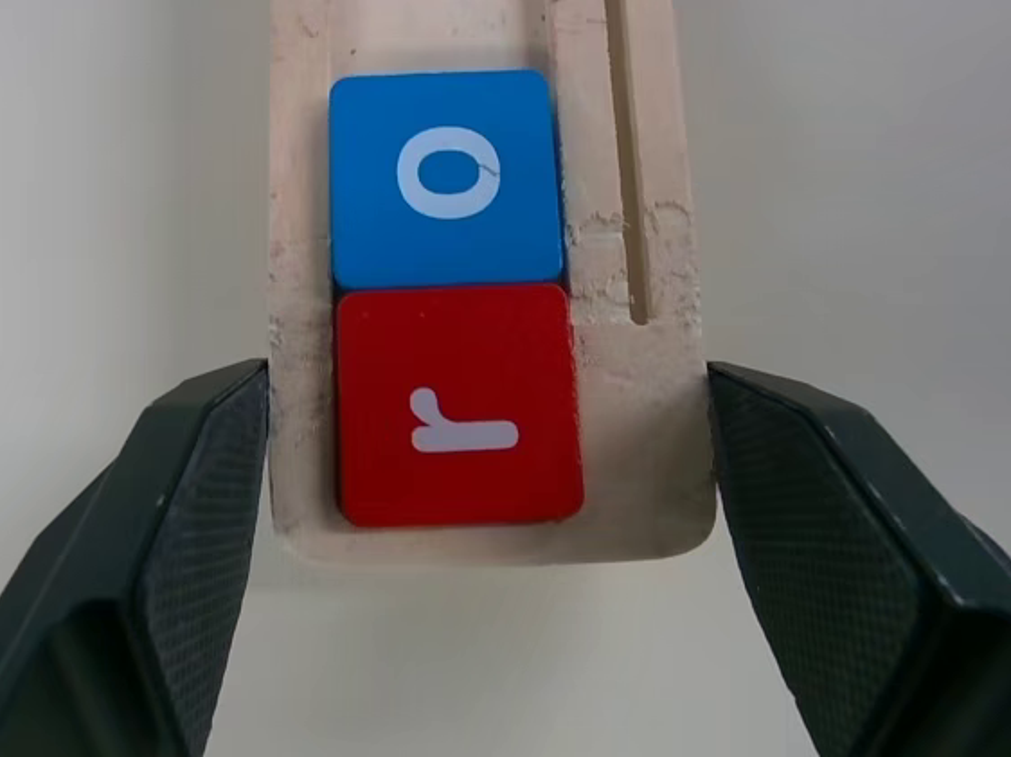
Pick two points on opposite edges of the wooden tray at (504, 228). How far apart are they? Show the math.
True size ≈ 6.1 cm
Opposite edges: (270, 228), (691, 228)
Size in the image = 691 - 270 = 421 px
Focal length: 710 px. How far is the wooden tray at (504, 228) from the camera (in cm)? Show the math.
Depth = focal length × true size / size in the image = 710 × 6.1 / 421 = 10.3 cm
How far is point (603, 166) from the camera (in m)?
0.10
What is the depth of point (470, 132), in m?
0.10
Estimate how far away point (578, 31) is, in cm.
10.5
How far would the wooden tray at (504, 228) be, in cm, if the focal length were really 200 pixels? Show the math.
Depth = focal length × true size / size in the image = 200 × 6.1 / 421 = 2.9 cm
